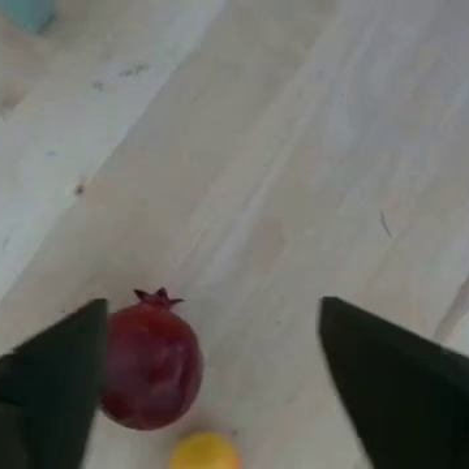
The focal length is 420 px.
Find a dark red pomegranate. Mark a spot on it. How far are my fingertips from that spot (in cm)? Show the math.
Where the fingertips would meet: pixel (211, 312), depth ≈ 11.0 cm
Dark red pomegranate: pixel (153, 353), depth ≈ 15.4 cm
Forward = object depth − fingertip depth = 15.4 − 11.0 = 4.4 cm
Right of the fingertips ≈ -1.7 cm
Down from the fingertips ≈ 2.3 cm
Total distance = √(forward² + right² + down²) = √(4.4² + (-1.7)² + 2.3²) = 5.2 cm
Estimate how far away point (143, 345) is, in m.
0.155
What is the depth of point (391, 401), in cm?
7.6
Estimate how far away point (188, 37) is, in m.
0.204
